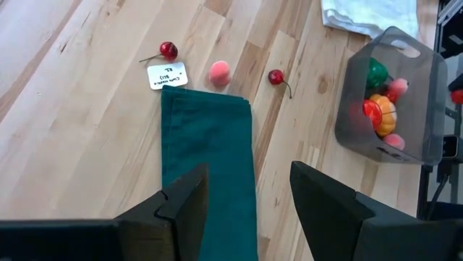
Prompt: How much jaw opening does the pink ball located at x=219, y=72 require?
Response: About 2.8cm

